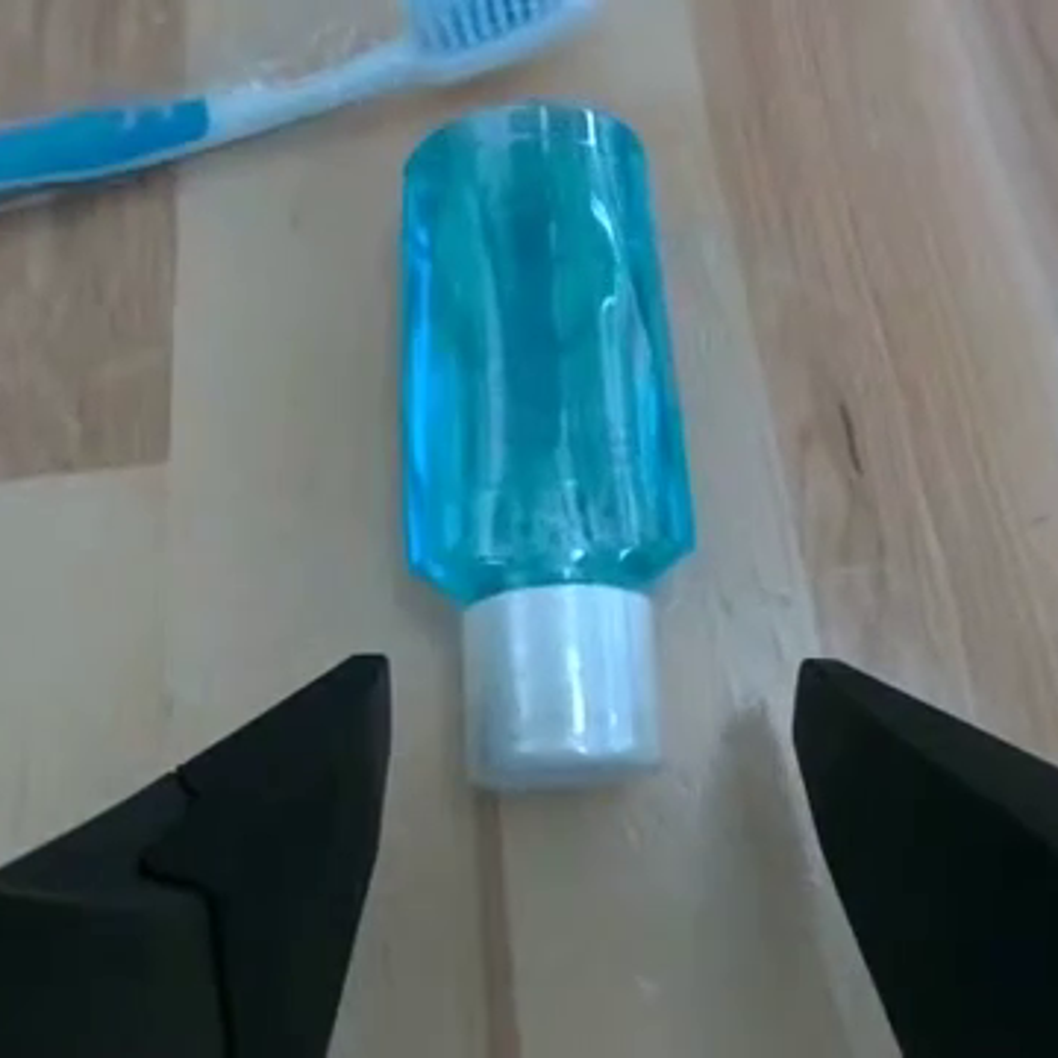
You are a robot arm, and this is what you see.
Input: Tell me if the white cap is wider than 4 centimetres.
[1] Yes [2] No
Output: [2] No
